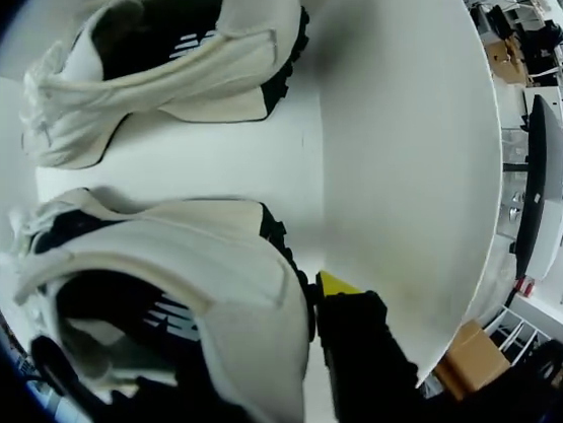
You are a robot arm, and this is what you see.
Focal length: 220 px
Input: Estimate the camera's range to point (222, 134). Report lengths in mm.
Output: Relative to the camera, point (222, 134) sits at a depth of 152 mm.
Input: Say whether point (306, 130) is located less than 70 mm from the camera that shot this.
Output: No
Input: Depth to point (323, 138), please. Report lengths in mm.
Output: Looking through the camera, point (323, 138) is about 160 mm away.
